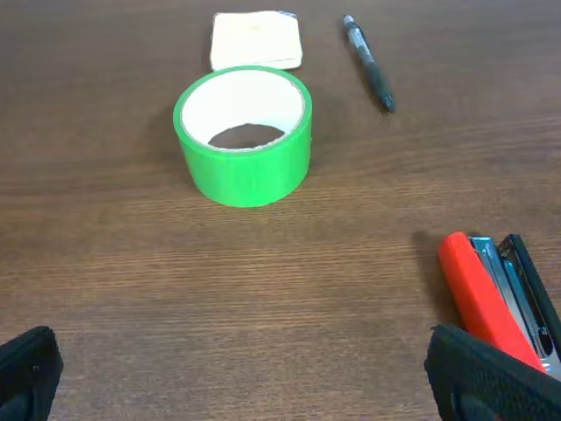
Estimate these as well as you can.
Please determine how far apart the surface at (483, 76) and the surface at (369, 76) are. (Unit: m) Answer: Approx. 0.092 metres.
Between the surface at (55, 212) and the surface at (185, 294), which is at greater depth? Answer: The surface at (55, 212).
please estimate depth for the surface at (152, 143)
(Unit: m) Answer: Approx. 0.298 metres.
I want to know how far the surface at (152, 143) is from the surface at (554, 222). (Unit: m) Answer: Approx. 0.282 metres.
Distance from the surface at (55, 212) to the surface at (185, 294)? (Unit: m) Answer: Approx. 0.123 metres.
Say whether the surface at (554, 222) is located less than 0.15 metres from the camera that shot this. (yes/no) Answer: No.
